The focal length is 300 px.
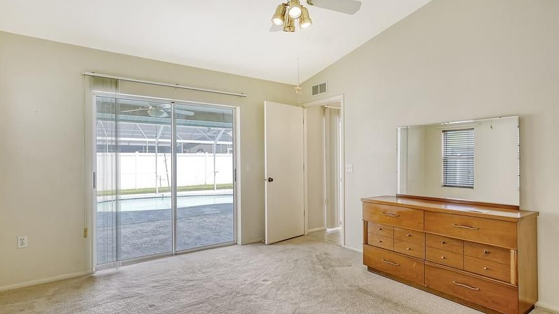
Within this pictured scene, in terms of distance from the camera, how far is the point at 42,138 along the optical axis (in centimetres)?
297

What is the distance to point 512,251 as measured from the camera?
2.32 meters

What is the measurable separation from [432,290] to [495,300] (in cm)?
50

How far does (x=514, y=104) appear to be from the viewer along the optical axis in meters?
2.73

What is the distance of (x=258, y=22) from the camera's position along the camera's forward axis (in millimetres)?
3227

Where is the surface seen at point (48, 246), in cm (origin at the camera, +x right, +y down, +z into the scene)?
(-236, 92, 299)

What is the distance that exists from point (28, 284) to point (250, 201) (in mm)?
2637

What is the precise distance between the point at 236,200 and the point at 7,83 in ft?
9.36

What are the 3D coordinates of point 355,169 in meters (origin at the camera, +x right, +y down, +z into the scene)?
(1.00, 0.17, 4.09)

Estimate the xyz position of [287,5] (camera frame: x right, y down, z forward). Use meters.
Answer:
(0.05, -1.12, 2.26)

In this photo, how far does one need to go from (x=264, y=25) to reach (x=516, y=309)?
3334 millimetres

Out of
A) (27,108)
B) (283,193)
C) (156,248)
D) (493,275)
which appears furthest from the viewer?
(283,193)

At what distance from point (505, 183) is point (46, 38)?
4.57 meters

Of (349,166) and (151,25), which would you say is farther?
(349,166)

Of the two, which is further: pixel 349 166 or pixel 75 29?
pixel 349 166

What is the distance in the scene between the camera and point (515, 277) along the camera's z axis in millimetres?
2311

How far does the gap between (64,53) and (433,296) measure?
430 cm

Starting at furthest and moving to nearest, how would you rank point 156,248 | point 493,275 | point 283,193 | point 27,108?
point 283,193 > point 156,248 > point 27,108 > point 493,275

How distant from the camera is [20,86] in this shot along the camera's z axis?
286 centimetres

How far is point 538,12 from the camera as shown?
2.59 m

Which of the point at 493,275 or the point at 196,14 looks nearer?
the point at 493,275

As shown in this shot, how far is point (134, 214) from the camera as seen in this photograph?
3641mm

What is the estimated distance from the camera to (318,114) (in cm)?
514
